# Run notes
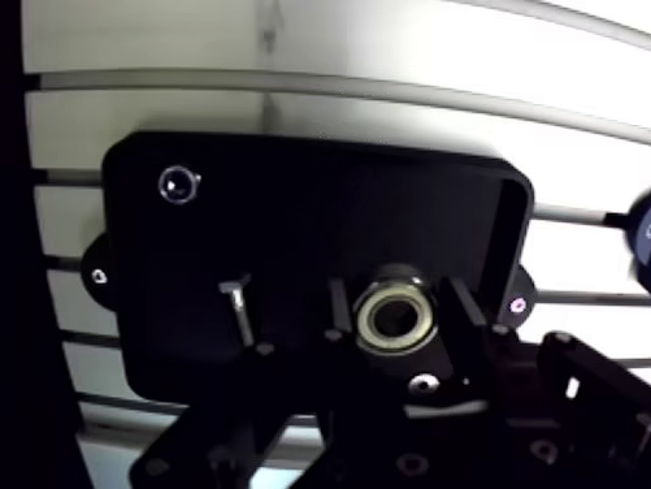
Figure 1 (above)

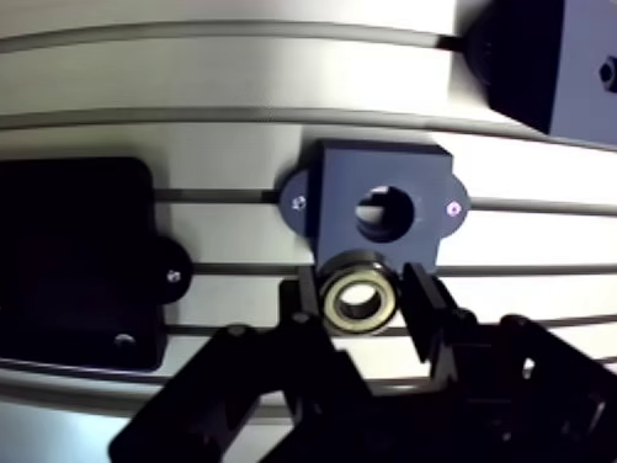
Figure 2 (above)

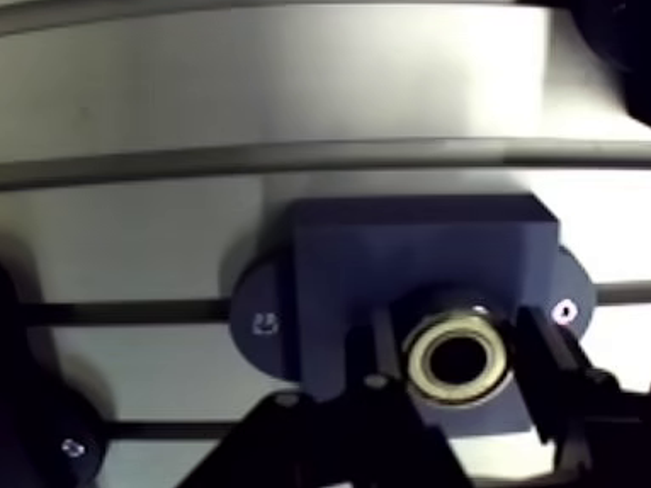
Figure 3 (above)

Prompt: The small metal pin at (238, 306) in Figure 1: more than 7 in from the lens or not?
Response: Yes.

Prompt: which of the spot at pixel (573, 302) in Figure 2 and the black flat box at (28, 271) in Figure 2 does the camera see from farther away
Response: The spot at pixel (573, 302) in Figure 2.

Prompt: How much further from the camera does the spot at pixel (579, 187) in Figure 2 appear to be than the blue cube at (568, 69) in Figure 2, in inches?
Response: 4.1 in.

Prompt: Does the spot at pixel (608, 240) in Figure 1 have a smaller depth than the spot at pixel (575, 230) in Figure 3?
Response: No.

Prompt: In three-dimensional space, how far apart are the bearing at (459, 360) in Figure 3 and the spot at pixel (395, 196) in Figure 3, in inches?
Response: 2.0 in.

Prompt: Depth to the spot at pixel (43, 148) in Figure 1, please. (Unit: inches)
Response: 8.6 in.

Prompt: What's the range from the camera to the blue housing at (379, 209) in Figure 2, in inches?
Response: 11.4 in.

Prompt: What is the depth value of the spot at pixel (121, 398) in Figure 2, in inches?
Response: 13.5 in.

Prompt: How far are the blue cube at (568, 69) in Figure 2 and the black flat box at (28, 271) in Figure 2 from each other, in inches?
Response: 13.5 in.

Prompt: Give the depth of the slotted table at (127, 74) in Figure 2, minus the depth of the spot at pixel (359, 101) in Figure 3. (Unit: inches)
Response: 2.4 in.

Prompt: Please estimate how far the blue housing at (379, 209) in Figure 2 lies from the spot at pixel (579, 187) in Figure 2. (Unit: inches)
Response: 6.0 in.

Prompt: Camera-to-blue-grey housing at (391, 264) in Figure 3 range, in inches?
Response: 7.0 in.

